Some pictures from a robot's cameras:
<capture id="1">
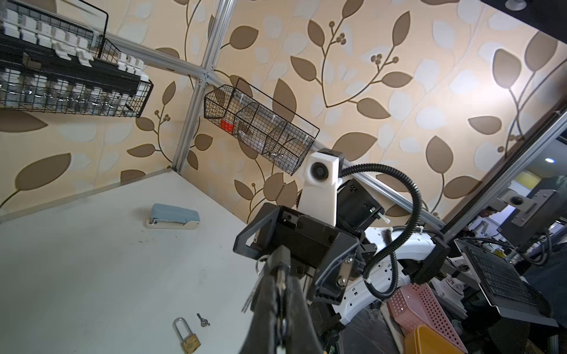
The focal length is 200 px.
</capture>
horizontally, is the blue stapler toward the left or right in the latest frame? left
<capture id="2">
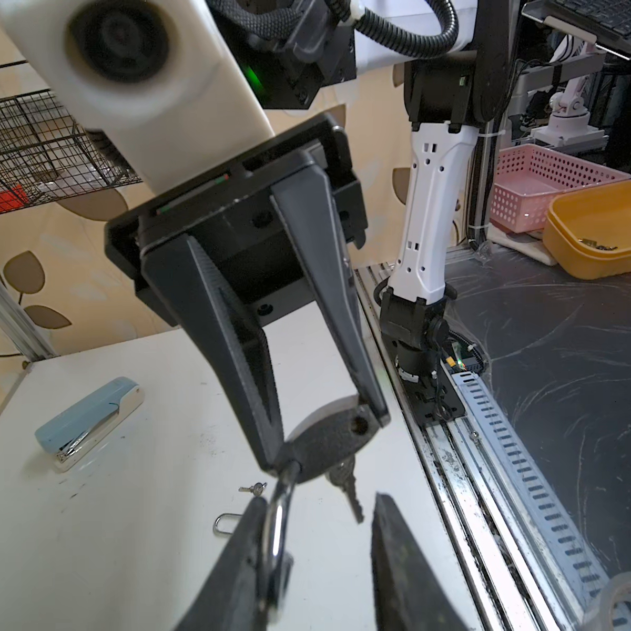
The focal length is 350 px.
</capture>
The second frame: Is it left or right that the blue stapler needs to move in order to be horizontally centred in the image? right
